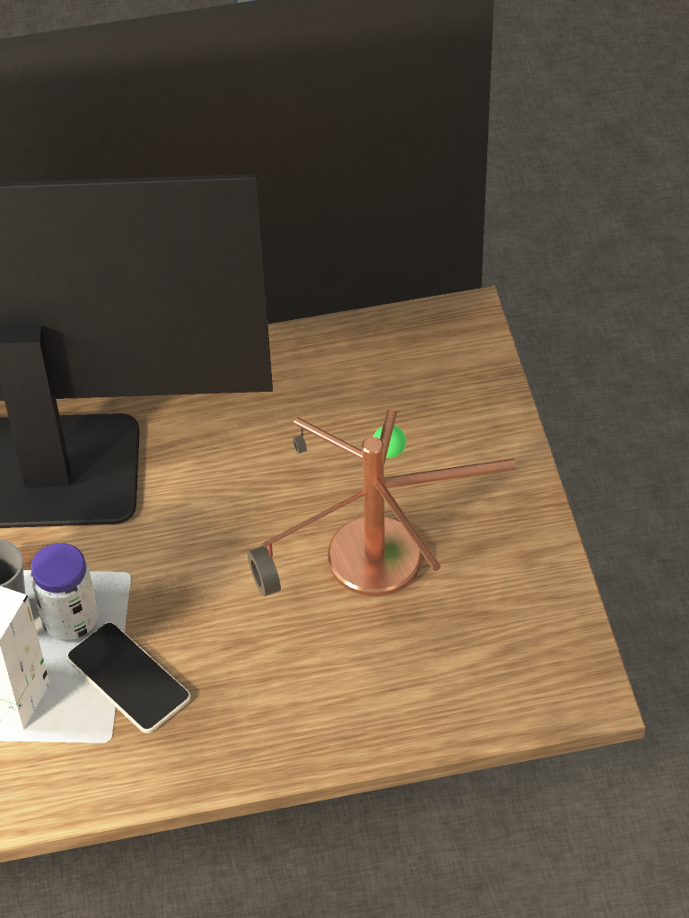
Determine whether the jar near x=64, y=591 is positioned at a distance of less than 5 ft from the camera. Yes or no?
No

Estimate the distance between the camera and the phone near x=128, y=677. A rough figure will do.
About 8 ft

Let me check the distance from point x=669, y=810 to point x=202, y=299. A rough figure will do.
About 4 ft

